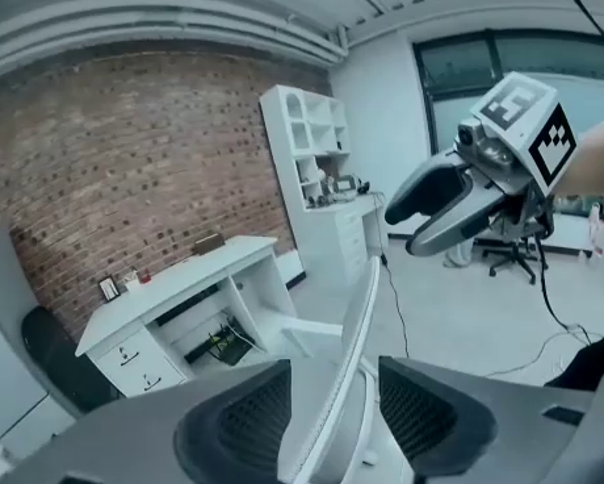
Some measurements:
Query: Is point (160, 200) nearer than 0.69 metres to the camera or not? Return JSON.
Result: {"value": false}
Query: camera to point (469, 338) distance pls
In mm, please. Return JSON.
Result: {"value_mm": 826}
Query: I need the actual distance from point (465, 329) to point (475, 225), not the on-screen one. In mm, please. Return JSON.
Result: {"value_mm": 1266}
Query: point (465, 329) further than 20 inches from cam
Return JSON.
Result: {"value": true}
